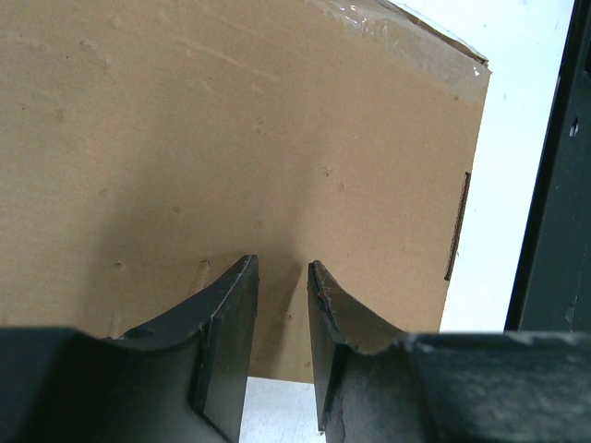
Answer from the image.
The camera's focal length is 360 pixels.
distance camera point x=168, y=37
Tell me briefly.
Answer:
Point x=168, y=37 appears at a camera distance of 14.0cm.
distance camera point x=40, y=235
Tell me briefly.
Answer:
Point x=40, y=235 appears at a camera distance of 12.7cm.
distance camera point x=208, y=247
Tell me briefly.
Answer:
Point x=208, y=247 appears at a camera distance of 14.9cm.
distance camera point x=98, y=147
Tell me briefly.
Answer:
Point x=98, y=147 appears at a camera distance of 13.3cm.
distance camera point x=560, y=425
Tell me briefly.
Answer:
Point x=560, y=425 appears at a camera distance of 3.0cm.
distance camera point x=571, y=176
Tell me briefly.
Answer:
Point x=571, y=176 appears at a camera distance of 32.4cm.
